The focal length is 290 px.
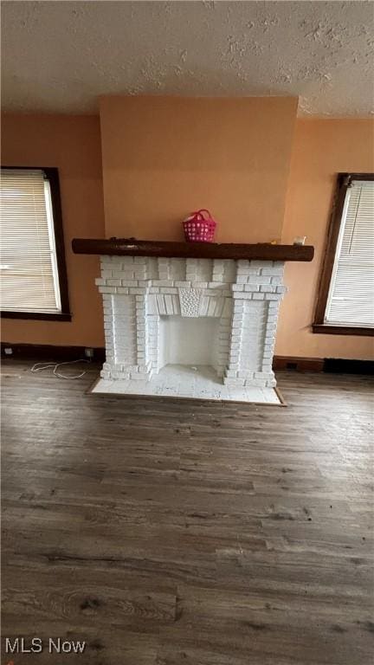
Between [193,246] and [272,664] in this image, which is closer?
[272,664]

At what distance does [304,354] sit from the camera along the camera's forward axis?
10.1ft

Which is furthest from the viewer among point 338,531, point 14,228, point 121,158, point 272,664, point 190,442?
point 14,228

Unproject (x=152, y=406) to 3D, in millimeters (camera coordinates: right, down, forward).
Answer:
(-272, 589, 2328)

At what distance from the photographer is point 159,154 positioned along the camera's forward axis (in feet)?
7.59

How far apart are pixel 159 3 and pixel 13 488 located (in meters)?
2.47

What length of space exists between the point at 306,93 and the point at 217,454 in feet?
8.40

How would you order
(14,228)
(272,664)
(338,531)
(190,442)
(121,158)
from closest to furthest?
(272,664) → (338,531) → (190,442) → (121,158) → (14,228)

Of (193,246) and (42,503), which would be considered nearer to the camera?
(42,503)

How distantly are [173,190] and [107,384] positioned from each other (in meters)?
1.75

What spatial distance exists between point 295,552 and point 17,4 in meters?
2.81

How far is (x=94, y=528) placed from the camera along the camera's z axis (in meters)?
1.34

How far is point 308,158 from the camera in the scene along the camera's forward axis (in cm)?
261

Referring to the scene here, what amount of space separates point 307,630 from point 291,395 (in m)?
1.71

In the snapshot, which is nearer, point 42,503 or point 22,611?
point 22,611

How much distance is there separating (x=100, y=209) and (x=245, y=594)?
115 inches

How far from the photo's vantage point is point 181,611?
3.45 feet

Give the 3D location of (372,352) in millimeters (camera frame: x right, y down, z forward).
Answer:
(1925, 211, 3033)

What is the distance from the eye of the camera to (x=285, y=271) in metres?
2.90

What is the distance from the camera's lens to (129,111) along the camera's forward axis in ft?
7.33

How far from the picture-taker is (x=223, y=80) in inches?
76.9

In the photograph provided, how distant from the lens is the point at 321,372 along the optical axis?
120 inches

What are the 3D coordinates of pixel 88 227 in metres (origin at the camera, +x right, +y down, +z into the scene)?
(-0.95, -1.02, 2.84)
